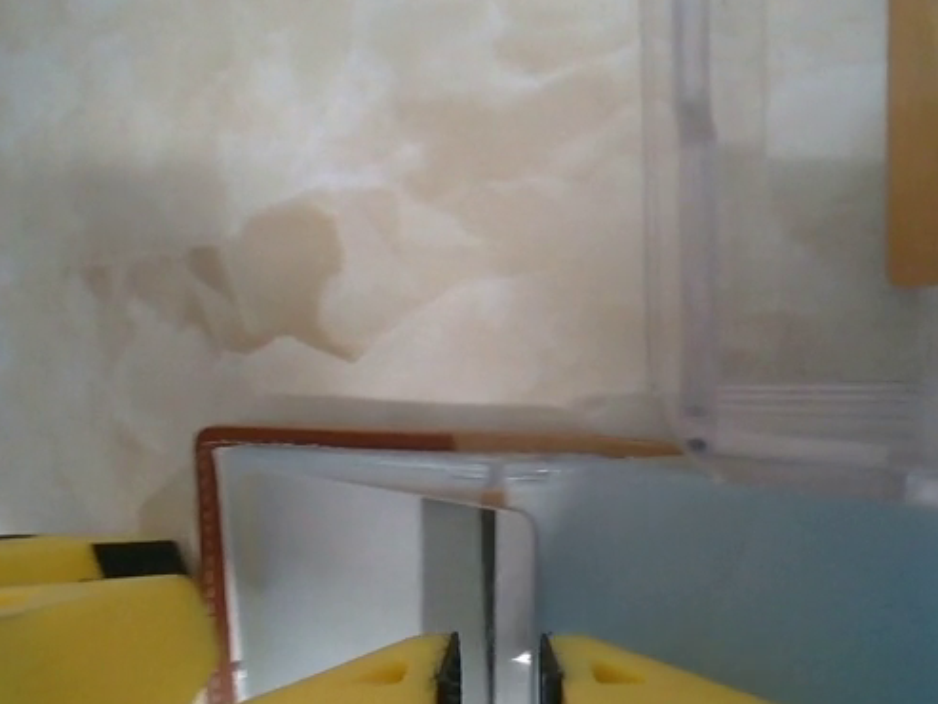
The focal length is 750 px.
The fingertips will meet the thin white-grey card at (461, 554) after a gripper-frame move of 0.6 cm left, 0.1 cm up and 2.2 cm forward.
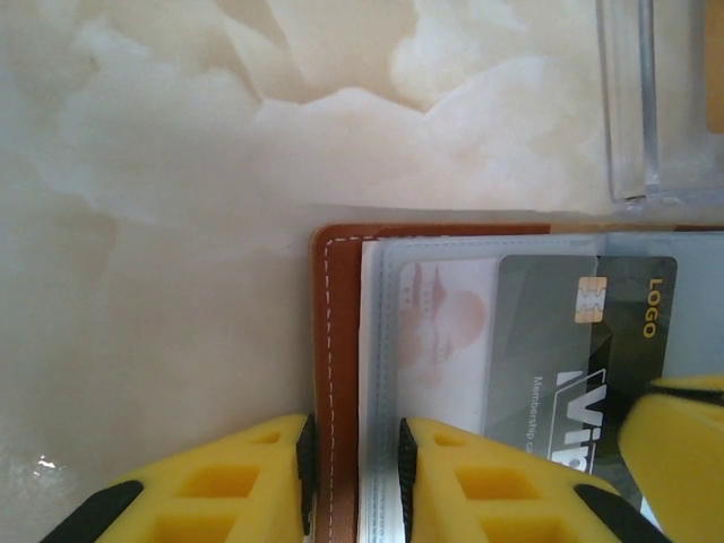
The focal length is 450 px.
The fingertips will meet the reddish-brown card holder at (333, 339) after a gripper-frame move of 0.5 cm left, 2.2 cm up and 0.5 cm forward.
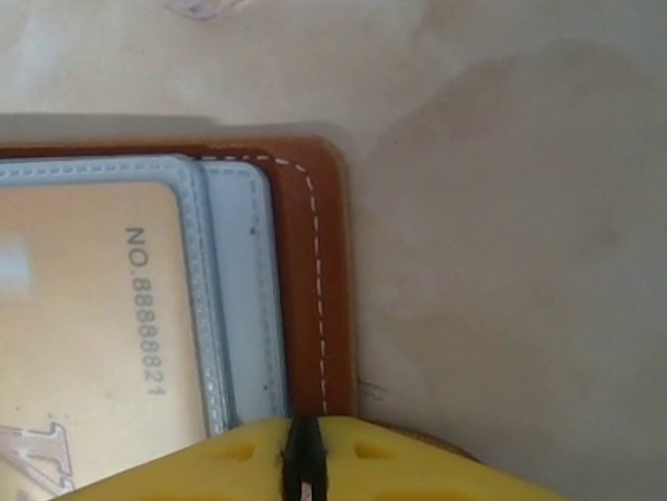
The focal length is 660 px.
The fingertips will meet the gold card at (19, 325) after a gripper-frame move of 4.2 cm left, 1.4 cm up and 1.0 cm forward.
